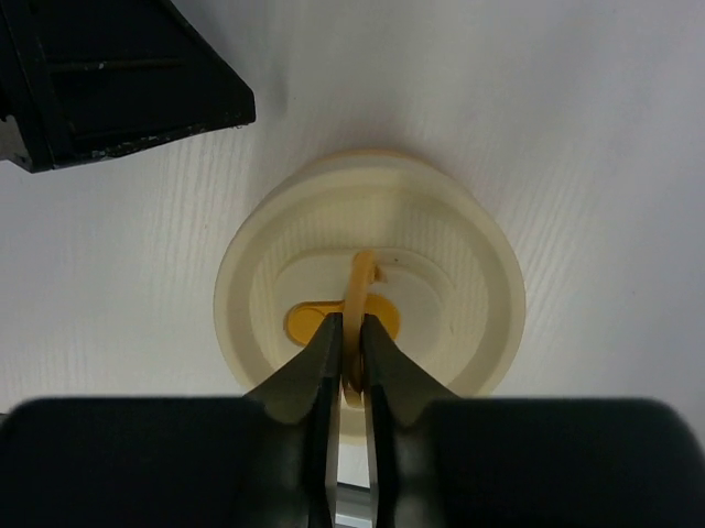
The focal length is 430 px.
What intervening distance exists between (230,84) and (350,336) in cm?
10.2

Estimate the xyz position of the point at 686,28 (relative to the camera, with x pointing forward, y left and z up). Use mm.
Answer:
(180, -139, 102)

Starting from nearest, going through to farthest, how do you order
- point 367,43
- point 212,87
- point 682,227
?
point 212,87
point 367,43
point 682,227

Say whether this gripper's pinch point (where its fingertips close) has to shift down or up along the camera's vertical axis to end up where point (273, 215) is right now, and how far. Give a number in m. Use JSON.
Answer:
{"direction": "up", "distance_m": 0.038}

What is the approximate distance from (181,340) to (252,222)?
11.7cm

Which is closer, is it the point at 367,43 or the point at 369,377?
the point at 369,377

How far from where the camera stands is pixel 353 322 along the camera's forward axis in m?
0.138

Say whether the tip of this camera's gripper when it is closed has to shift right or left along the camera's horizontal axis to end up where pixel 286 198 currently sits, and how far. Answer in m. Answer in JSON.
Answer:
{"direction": "left", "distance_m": 0.023}

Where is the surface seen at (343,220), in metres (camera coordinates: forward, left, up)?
(0.150, 0.005, 0.017)

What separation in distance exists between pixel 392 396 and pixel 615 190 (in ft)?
0.601

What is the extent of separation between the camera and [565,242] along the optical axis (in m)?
0.215

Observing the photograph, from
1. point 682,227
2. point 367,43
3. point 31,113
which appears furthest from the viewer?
point 682,227

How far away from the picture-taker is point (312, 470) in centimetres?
6.7

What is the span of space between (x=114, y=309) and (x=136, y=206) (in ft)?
0.201

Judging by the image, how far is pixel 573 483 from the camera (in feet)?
0.101

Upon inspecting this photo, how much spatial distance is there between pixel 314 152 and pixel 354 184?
6.4cm

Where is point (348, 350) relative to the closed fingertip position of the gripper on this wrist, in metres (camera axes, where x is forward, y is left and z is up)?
(-0.016, 0.001, -0.006)

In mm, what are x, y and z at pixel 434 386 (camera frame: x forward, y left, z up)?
(86, -16, -24)

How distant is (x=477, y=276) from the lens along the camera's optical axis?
0.152 meters

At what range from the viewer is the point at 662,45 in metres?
0.183

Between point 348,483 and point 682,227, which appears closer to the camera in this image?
point 682,227

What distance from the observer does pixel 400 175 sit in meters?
0.143

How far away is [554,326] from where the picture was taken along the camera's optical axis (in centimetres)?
23.3

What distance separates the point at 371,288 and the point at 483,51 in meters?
0.116

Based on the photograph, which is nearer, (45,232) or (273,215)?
(273,215)

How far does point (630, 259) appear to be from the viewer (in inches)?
8.60

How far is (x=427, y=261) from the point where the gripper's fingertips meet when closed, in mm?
35
